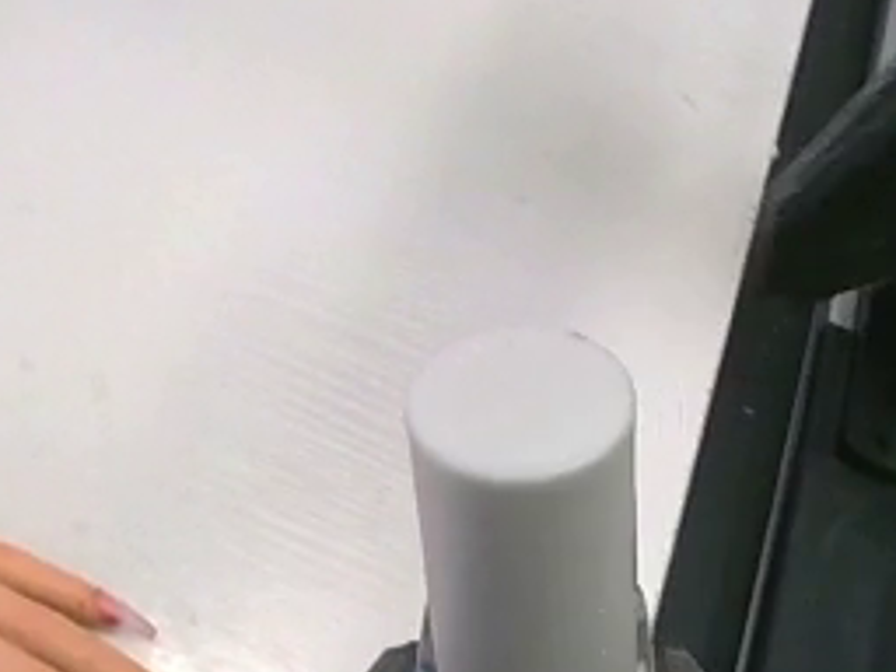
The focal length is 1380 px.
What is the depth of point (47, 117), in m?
0.45
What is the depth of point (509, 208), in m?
0.50
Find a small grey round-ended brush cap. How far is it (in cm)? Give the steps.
Location: (523, 414)
Edge pixels: (425, 542), (635, 542)
Apparent size = 635 - 425 = 210 px
Physical size ≈ 1.4 cm
Distance = focal length × physical size / apparent size = 1380 × 1.4 / 210 = 9.2 cm
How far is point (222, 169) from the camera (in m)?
0.47
